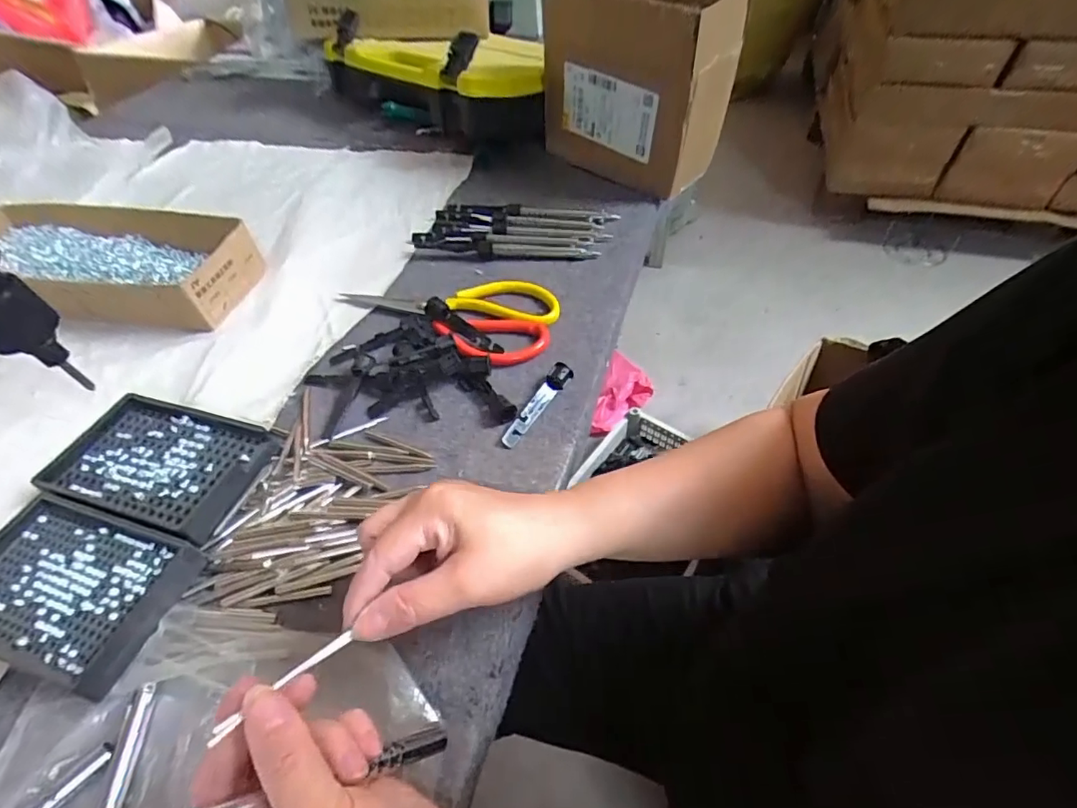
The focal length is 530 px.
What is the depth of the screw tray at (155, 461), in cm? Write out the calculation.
Edge pixels: (32, 482), (278, 439)
True size ~ 18.1 cm
Size in pixels = sqrt((278 - 32)**2 + (482 - 439)**2) = 250 px
Depth = focal length * true size / size in pixels = 530 * 18.1 / 250 = 38.4 cm
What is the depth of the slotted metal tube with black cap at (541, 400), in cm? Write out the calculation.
Edge pixels: (567, 366), (501, 444)
True size ~ 8.0 cm
Size in pixels = sqrt((567 - 501)**2 + (444 - 366)**2) = 102 px
Depth = focal length * true size / size in pixels = 530 * 8.0 / 102 = 41.6 cm
